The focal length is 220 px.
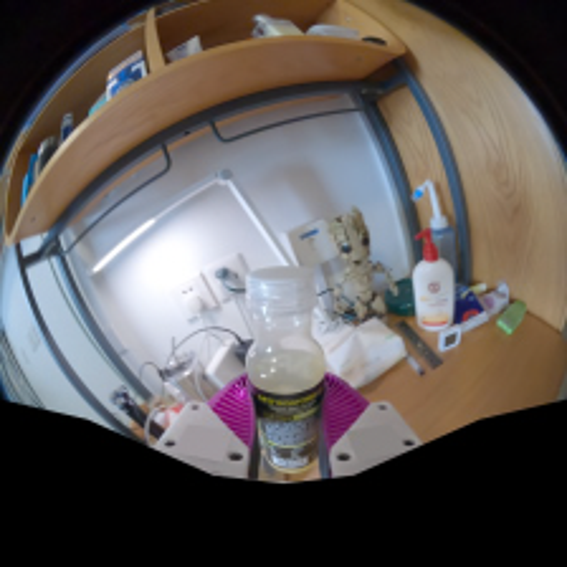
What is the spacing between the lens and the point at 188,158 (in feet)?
1.255

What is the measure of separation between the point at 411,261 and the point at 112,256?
0.771 m

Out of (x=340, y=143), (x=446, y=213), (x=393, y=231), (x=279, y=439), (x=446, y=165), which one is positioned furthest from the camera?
(x=393, y=231)

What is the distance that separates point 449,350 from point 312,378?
0.335 m

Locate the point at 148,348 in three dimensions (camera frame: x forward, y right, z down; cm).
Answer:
(46.7, -34.9, 16.8)

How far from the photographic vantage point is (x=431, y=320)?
1.089 feet

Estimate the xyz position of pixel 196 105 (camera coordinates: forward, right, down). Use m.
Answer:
(0.225, -0.132, -0.264)

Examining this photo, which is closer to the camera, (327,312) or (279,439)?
(279,439)

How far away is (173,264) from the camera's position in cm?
43.4

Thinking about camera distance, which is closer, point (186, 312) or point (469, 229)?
point (469, 229)

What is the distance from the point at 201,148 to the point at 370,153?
406mm

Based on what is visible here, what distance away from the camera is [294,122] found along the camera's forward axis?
1.339 feet

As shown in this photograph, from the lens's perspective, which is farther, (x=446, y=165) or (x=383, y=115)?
(x=383, y=115)

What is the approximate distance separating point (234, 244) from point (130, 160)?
0.909ft

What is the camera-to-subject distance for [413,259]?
0.537 metres

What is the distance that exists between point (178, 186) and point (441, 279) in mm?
526

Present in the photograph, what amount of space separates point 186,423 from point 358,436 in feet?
0.237

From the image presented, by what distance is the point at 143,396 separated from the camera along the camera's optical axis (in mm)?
474

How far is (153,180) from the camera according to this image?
0.903 feet

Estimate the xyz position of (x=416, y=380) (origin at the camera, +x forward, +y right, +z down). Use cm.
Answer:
(27.8, 20.8, 15.6)

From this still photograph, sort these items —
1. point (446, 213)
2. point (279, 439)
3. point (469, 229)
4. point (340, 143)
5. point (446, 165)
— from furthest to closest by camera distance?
point (340, 143)
point (446, 213)
point (469, 229)
point (446, 165)
point (279, 439)

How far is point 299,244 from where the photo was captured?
434 millimetres

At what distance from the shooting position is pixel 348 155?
45.2 cm
